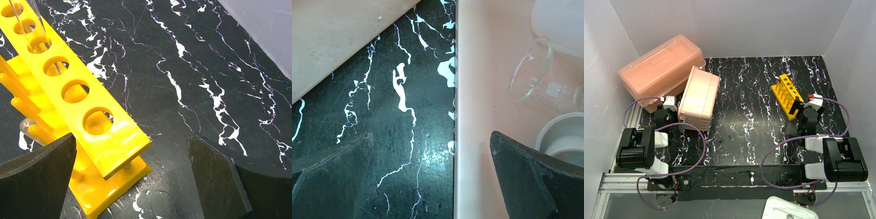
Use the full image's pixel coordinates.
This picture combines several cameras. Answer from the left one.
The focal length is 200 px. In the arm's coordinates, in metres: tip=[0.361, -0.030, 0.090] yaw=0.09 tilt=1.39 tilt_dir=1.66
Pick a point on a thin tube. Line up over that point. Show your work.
Thin tube: pixel (31, 22)
Spot straight below the gripper: (124, 135)
Offset right in the picture: about -0.077 m
Offset up in the picture: about 0.089 m
Picture right, in the arm's axes = (cos(yaw), sin(yaw)) = (cos(0.09), sin(0.09)) = (0.996, 0.090)
Picture up, in the arm's axes = (-sin(yaw), cos(yaw)) = (-0.090, 0.996)
Move = offset right * picture right + offset up * picture up = -0.077 * (0.996, 0.090) + 0.089 * (-0.090, 0.996) = (-0.085, 0.082) m
Goal = tip + move = (0.361, -0.030) + (-0.085, 0.082) = (0.276, 0.052) m
Length of the move = sqrt((-0.085)^2 + 0.082^2) = 0.118 m
Lined up to begin with (within 0.02 m)? 0.118 >= 0.02, so no
